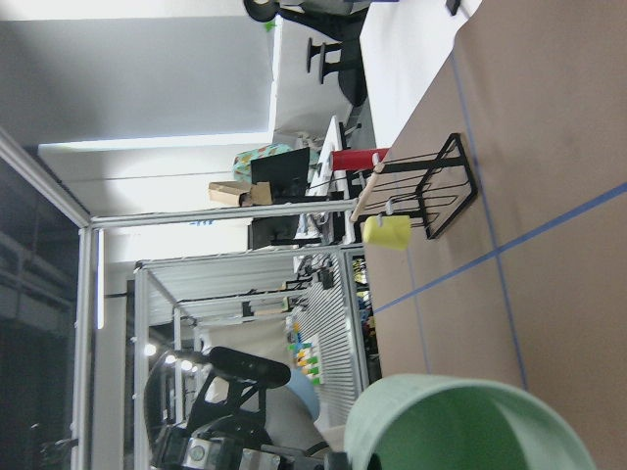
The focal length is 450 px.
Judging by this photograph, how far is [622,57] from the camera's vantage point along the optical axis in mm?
492

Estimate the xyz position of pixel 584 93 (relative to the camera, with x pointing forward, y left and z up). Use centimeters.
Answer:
(55.1, -33.1, 17.1)

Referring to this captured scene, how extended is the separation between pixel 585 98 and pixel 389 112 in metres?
0.99

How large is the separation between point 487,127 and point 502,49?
0.12 meters

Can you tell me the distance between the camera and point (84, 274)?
1.46 metres

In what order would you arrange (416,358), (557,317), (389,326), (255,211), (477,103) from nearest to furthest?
(557,317)
(477,103)
(416,358)
(389,326)
(255,211)

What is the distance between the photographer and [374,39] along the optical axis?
1600mm

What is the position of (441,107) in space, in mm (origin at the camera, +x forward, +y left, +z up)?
(930, -262, 260)

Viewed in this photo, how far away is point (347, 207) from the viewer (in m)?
1.61

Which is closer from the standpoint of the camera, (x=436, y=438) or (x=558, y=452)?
(x=558, y=452)

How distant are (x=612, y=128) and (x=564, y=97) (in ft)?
0.30

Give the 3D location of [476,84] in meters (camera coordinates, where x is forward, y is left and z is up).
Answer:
(0.788, -0.284, 0.260)

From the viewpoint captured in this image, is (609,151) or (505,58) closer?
(609,151)

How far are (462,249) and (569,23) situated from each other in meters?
0.44

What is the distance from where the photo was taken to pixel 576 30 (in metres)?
0.55

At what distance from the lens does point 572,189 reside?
0.58m

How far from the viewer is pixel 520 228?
699mm

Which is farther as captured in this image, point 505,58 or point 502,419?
point 505,58

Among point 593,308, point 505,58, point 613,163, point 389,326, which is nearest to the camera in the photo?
point 613,163

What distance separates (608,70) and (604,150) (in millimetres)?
90

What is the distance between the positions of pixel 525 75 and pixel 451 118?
23.6 cm

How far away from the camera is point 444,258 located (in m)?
0.97

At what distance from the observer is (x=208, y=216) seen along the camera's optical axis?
1561 mm
